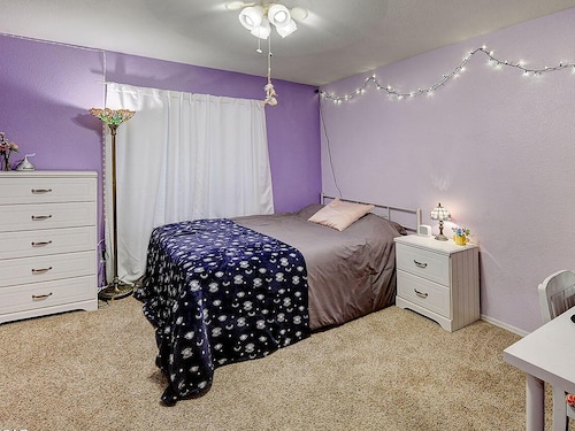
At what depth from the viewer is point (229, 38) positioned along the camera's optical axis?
116 inches

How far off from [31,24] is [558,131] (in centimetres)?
398

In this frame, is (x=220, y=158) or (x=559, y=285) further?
(x=220, y=158)

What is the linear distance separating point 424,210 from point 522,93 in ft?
4.03

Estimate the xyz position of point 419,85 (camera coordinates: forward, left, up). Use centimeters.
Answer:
(325, -124, 123)

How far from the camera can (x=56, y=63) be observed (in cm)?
324

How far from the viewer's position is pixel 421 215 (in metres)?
3.32

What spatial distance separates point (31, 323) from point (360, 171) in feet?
11.2

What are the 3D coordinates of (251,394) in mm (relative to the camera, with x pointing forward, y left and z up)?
(1981, 201, -1004)

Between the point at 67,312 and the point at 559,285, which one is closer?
the point at 559,285

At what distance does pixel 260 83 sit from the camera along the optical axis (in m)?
4.23

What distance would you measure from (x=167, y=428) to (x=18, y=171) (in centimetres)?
243

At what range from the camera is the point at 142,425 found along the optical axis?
1757 mm

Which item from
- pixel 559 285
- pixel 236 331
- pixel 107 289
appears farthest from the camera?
pixel 107 289

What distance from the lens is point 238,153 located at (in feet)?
13.4

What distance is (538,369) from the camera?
3.27 feet

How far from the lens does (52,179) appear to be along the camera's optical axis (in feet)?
9.54

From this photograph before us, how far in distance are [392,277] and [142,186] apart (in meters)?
2.62

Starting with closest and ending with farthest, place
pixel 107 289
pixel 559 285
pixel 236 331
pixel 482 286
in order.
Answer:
pixel 559 285 < pixel 236 331 < pixel 482 286 < pixel 107 289

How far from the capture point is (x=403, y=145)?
344cm

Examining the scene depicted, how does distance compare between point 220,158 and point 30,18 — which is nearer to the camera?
point 30,18

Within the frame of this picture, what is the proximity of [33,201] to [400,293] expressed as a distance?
3.14 metres

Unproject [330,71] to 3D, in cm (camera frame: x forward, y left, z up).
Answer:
(390, -49, 162)
